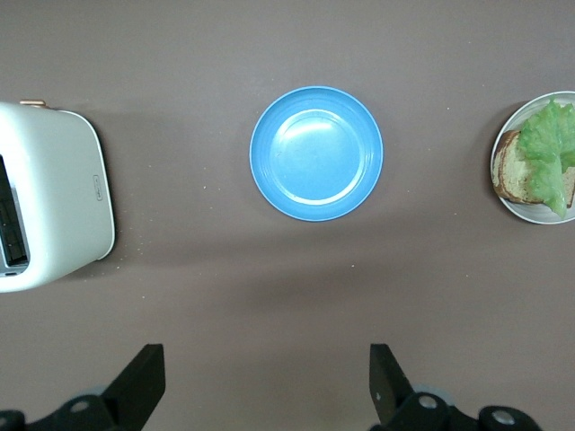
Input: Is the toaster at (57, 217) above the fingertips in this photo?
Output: Yes
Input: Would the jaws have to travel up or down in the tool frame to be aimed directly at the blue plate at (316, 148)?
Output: Up
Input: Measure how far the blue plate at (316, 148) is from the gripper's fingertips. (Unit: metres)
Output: ~0.408 metres
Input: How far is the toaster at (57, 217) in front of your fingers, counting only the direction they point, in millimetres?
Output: ~254 millimetres
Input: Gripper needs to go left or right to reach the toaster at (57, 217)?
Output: Left
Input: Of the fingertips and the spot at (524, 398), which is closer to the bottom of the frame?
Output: The spot at (524, 398)
